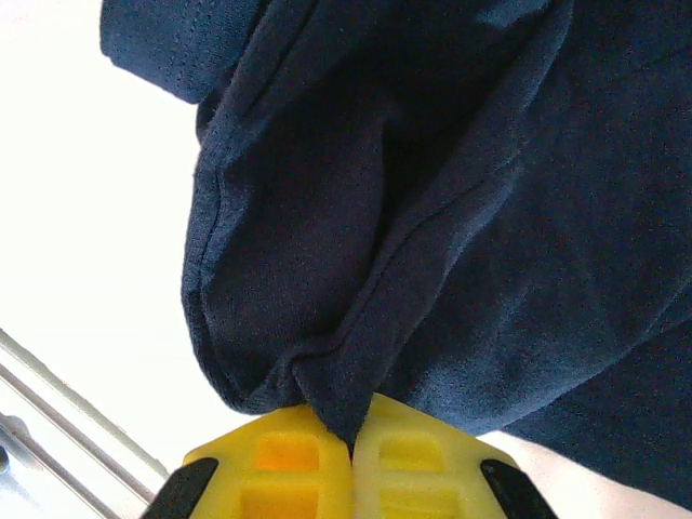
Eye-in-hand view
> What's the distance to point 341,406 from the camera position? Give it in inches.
Maybe 2.9 inches.
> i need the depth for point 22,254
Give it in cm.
Maybe 24.2 centimetres.
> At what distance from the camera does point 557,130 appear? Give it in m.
The camera is 0.129 metres from point 557,130.
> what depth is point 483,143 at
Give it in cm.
Estimated at 11.6 centimetres.
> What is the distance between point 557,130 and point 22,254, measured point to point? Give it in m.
Close to 0.278 metres.
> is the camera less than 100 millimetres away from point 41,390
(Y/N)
N
